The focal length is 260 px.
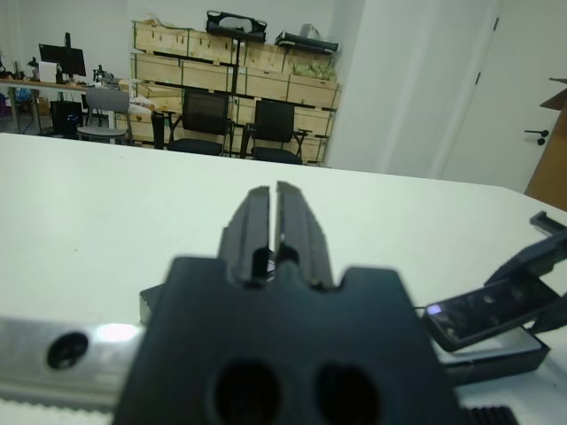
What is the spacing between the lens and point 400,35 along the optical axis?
2.705 m

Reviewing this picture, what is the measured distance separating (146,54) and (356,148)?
2.683 meters

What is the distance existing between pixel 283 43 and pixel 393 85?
4.505 feet

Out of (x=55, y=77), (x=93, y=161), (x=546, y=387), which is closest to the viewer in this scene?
(x=546, y=387)

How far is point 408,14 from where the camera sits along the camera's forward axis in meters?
2.622

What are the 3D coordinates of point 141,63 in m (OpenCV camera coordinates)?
(-1.493, -1.746, 3.001)

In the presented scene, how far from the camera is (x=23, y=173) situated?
38.7 centimetres

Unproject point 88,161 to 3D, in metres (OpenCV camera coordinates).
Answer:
(-0.333, -0.096, 0.476)

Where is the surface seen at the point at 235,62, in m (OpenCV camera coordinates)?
(-0.422, -1.818, 3.120)

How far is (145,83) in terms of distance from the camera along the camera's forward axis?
306.3cm

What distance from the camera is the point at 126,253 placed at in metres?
0.253

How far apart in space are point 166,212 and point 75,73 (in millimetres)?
3547

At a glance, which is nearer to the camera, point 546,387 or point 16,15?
point 546,387

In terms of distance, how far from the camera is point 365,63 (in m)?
2.835

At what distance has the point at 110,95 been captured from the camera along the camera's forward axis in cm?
238.2

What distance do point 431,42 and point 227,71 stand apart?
2.242m

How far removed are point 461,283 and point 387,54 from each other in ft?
10.627

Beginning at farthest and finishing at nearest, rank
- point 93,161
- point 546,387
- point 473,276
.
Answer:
point 93,161 → point 473,276 → point 546,387

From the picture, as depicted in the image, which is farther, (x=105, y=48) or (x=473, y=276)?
(x=105, y=48)

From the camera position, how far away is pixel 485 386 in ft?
0.543

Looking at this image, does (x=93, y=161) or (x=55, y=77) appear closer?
(x=93, y=161)

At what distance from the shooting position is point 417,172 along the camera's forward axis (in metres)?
3.250

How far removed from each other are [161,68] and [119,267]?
3504 millimetres
